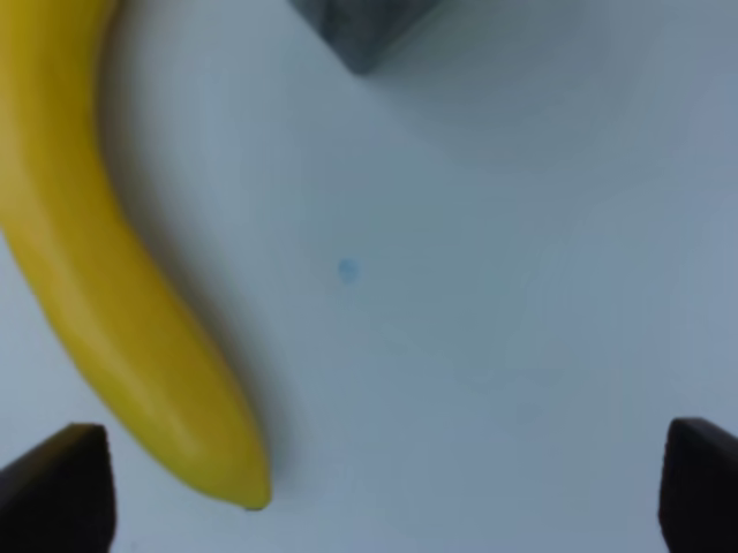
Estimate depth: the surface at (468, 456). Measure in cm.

approx. 24.0 cm

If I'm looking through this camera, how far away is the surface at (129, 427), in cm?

approx. 19.5 cm

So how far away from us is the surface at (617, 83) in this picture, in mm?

approx. 229 mm

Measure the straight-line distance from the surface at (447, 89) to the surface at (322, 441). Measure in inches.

approx. 4.8 in

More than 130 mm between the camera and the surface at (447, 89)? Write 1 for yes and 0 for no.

1

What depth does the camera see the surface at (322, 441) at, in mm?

approx. 231 mm

